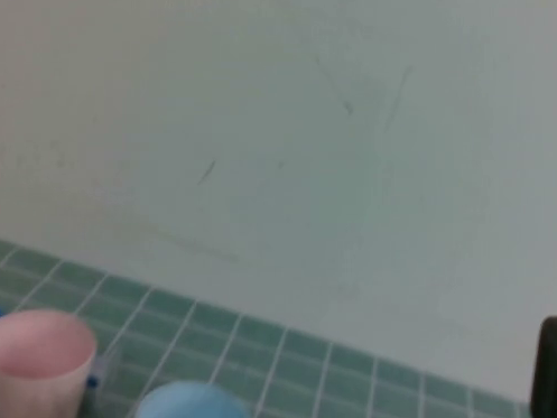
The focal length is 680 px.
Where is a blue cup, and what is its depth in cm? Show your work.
Location: (191, 412)
Opposite edges: (136, 409), (247, 409)
Apparent span = 247 - 136 = 111 px
True span ≈ 7.7 cm
Depth = focal length × true span / apparent span = 680 × 7.7 / 111 = 47.2 cm
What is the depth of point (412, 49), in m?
0.589
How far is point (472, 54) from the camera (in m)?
0.583
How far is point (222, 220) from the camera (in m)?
0.688
